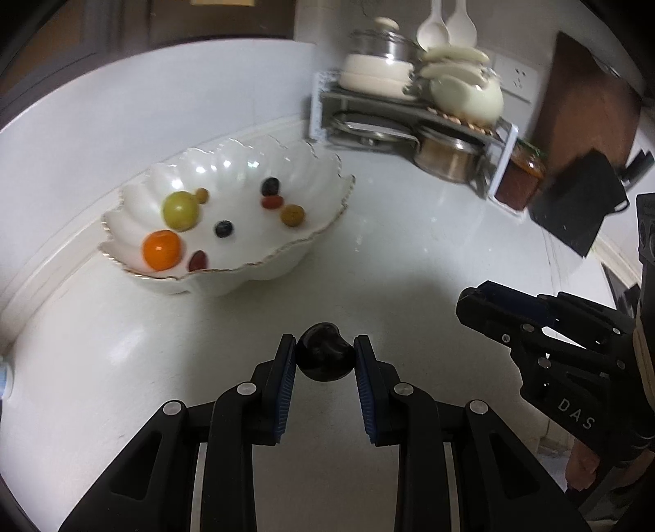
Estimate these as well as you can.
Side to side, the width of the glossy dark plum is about 1.0 in.
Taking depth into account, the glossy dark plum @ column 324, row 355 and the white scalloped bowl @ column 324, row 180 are 9.2 in apart.
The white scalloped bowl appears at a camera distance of 11.3 in.
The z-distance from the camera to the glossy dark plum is 4.3 in.
